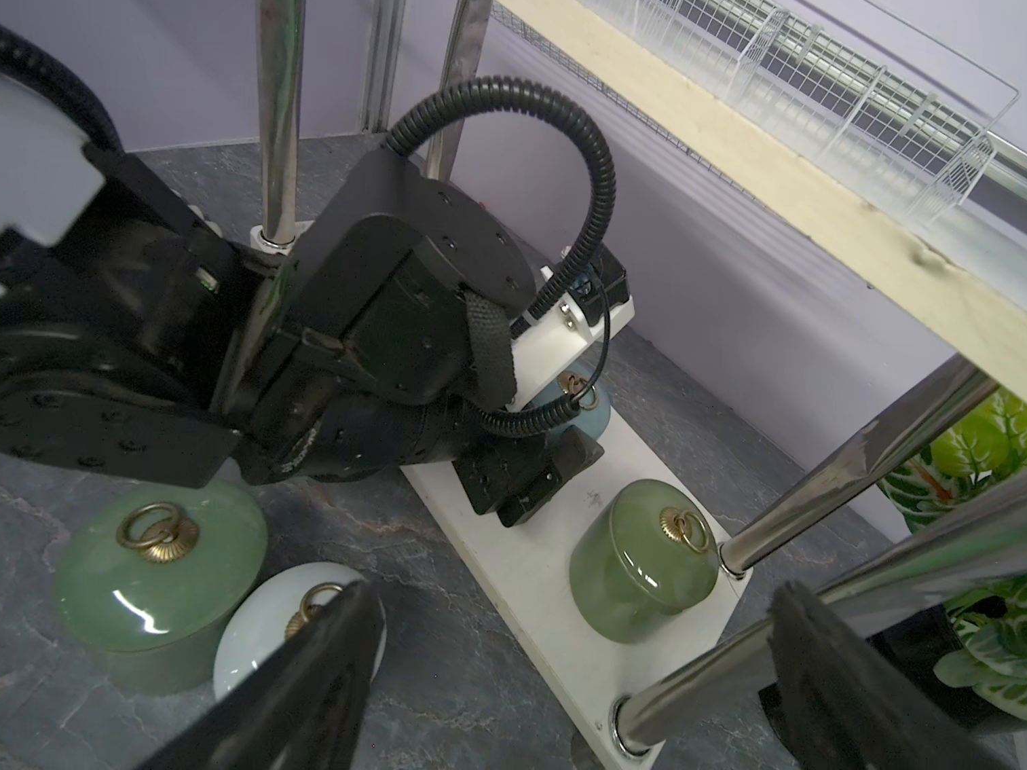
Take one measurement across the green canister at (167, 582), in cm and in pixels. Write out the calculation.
Actual size ≈ 8.0 cm
Edges: (72, 537), (231, 612)
Size in pixels = √((231 − 72)² + (612 − 537)²) = 176 px
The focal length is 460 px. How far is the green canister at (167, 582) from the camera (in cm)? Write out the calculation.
Distance = focal length × actual size / size in pixels = 460 × 8.0 / 176 = 20.9 cm
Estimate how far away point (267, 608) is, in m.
0.228
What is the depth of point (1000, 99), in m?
0.409
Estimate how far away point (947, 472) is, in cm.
28.8
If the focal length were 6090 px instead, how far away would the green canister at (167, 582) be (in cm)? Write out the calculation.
Distance = focal length × actual size / size in pixels = 6090 × 8.0 / 176 = 276.8 cm
